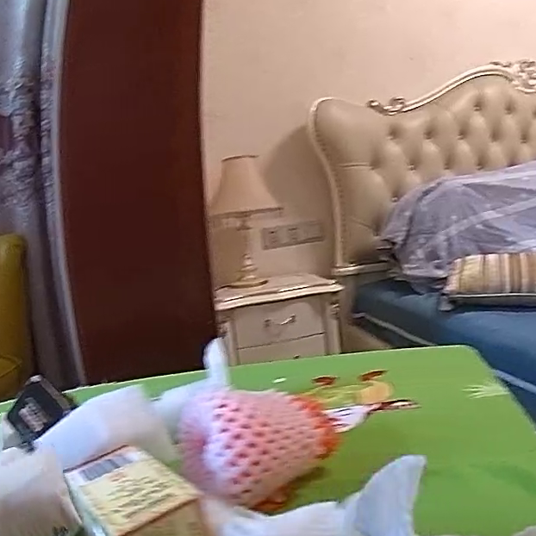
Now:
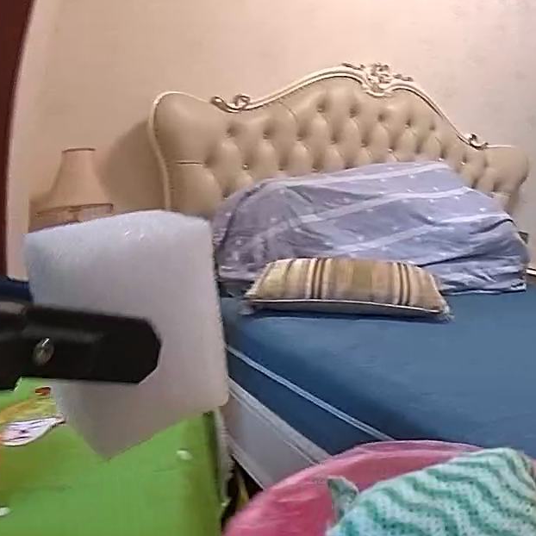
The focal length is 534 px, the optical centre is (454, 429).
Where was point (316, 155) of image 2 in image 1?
[479, 153]
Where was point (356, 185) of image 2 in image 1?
[529, 181]
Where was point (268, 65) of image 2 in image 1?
[415, 67]
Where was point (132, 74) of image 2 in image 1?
[281, 83]
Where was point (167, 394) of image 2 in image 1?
moved
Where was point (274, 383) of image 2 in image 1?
hidden
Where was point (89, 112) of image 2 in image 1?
[243, 121]
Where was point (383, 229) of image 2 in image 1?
out of view
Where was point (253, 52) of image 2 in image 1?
[400, 56]
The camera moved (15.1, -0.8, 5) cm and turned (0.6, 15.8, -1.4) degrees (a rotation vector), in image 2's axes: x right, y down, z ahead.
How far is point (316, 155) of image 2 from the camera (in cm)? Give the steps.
In image 1: (479, 153)
Lens distortion: too large to triangulate
Depth by eye ~ 199.1 cm
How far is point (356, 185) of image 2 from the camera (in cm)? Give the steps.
In image 1: (529, 181)
Lens distortion: too large to triangulate
Depth by eye ~ 176.8 cm
